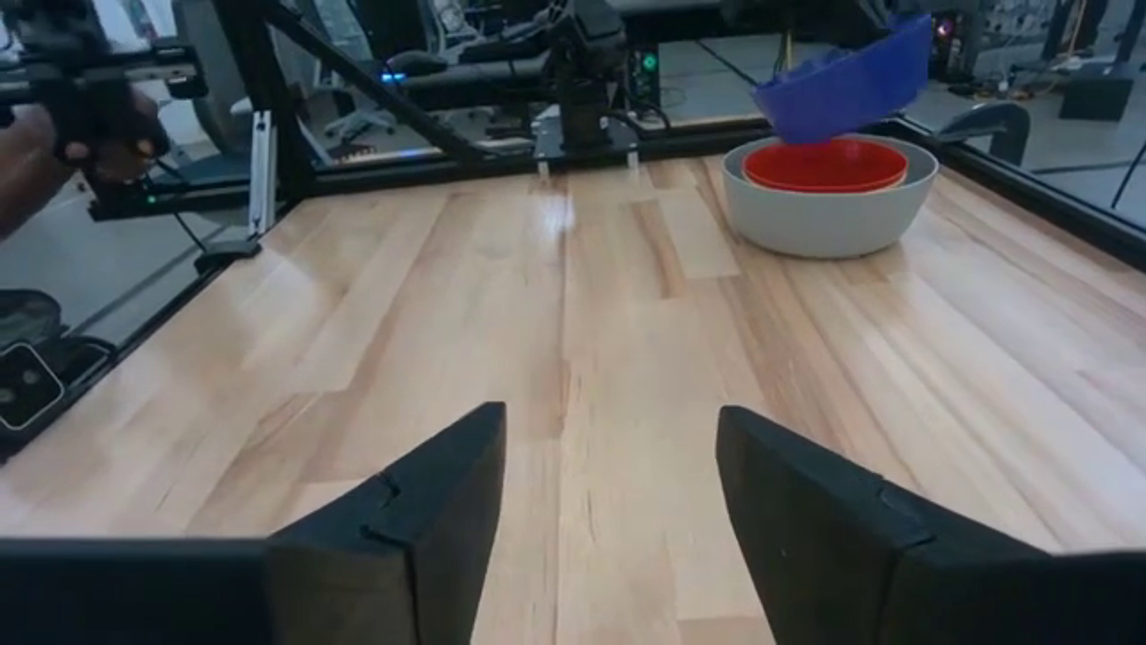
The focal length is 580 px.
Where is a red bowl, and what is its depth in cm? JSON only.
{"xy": [824, 165], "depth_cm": 49.9}
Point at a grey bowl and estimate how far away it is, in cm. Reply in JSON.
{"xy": [833, 201], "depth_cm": 41.1}
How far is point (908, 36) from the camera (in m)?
0.366
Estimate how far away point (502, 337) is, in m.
0.402
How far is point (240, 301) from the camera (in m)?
0.489
